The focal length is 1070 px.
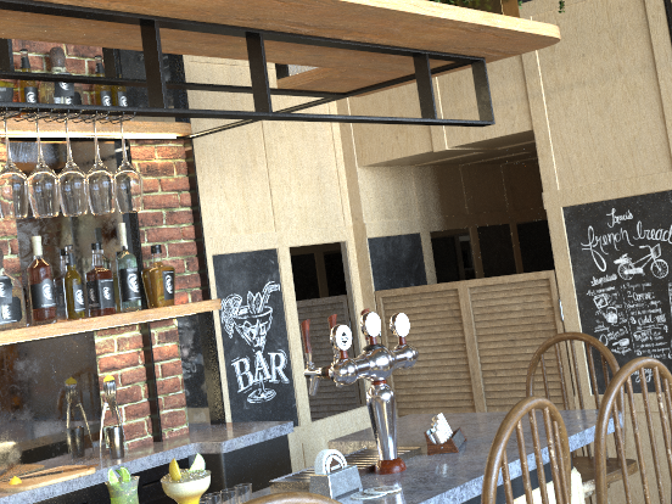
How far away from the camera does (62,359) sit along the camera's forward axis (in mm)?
3836

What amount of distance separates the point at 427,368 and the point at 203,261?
4.00 ft

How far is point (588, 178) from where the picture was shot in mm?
4350

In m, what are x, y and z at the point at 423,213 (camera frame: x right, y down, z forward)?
(0.44, -0.20, 5.46)

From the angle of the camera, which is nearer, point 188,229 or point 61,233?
point 61,233

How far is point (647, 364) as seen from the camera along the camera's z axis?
2.77 meters

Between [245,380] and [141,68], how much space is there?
1346 mm

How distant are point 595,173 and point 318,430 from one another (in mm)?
1638

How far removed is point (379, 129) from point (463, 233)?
99 cm

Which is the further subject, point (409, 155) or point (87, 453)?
point (409, 155)

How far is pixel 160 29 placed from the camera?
2.52 m

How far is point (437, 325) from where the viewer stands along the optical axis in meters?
4.89

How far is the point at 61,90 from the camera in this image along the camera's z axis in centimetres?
380

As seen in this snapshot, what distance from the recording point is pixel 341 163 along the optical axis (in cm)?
513

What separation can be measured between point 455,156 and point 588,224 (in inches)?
41.3

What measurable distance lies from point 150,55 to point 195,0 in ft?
0.59

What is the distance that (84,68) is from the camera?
4.03m

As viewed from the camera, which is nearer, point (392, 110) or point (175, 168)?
point (175, 168)

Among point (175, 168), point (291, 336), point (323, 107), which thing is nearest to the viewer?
point (175, 168)

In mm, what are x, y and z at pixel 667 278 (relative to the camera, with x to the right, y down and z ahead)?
(1285, 99, 4177)

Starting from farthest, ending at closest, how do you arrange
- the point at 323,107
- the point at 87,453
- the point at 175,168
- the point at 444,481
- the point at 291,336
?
the point at 323,107
the point at 291,336
the point at 175,168
the point at 87,453
the point at 444,481

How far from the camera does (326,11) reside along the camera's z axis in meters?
2.55

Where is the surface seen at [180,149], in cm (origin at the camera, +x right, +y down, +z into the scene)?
(-63, -42, 436)
